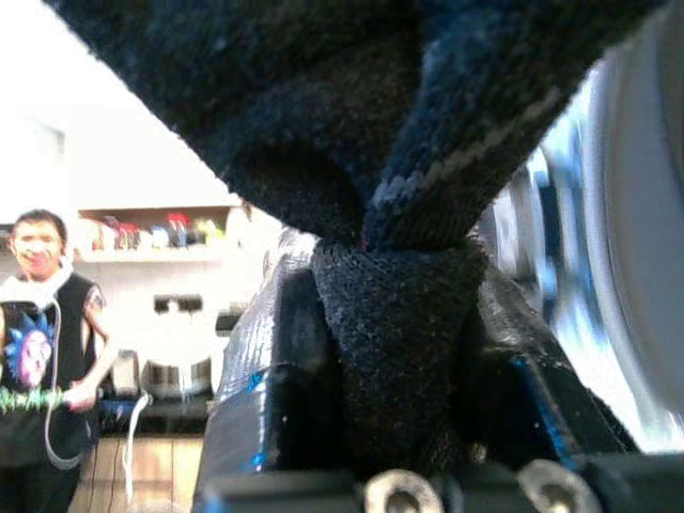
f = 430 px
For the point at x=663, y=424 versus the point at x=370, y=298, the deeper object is the point at x=663, y=424.
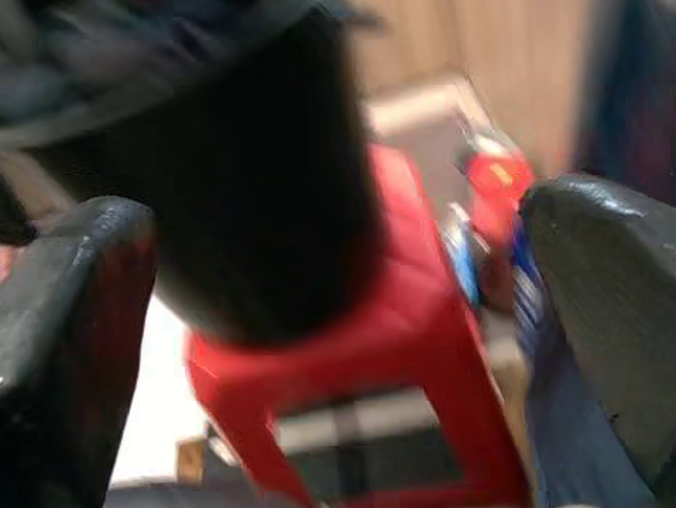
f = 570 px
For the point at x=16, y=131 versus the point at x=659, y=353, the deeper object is the point at x=16, y=131.
